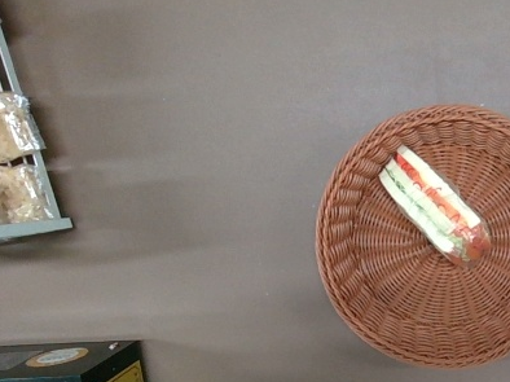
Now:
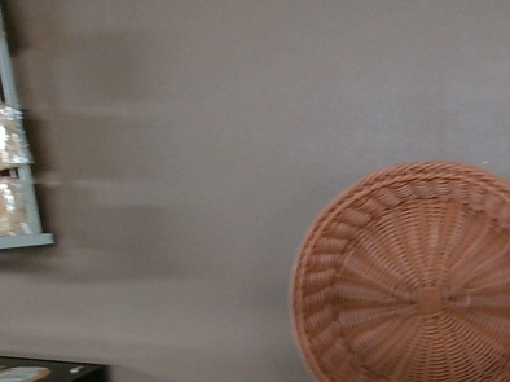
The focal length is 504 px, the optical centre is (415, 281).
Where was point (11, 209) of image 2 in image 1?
[33, 194]
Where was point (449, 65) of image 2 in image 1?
[440, 15]
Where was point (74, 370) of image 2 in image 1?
[111, 347]
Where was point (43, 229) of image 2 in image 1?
[61, 214]
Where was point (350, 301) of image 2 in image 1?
[370, 248]
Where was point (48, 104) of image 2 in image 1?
[50, 89]
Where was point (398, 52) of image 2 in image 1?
[390, 7]
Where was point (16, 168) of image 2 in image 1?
[30, 155]
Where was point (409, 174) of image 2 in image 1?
[417, 120]
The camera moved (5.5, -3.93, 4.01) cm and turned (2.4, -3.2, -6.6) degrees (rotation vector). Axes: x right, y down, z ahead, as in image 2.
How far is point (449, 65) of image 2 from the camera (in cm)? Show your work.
Same point in image 1: (440, 15)
Lens distortion: small
With the camera's turn undone = (440, 15) rotated by (-2.4, 3.2, 6.6) degrees = (496, 46)
Parallax in x = 496 − 449 = 47 px
Pixels from centre = 496 − 415 = 81 px
Depth = (focal length × move right − pixels from centre × move ahead) ÷ parallax = (504 × 5.5 − 81 × 4.01) ÷ 47 = (2772 − 324.81) ÷ 47 = 2447.19 ÷ 47 = 52.1 cm
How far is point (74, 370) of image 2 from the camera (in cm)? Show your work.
Same point in image 1: (111, 347)
Lens distortion: small
With the camera's turn undone = (111, 347) rotated by (-2.4, 3.2, 6.6) degrees = (140, 333)
Parallax in x = 140 − 74 = 66 px
Pixels from centre = 140 − 415 = -275 px
Depth = (focal length × move right − pixels from centre × move ahead) ÷ parallax = (504 × 5.5 − (-275) × 4.01) ÷ 66 = (2772 − (-1102.75)) ÷ 66 = 3874.75 ÷ 66 = 58.7 cm
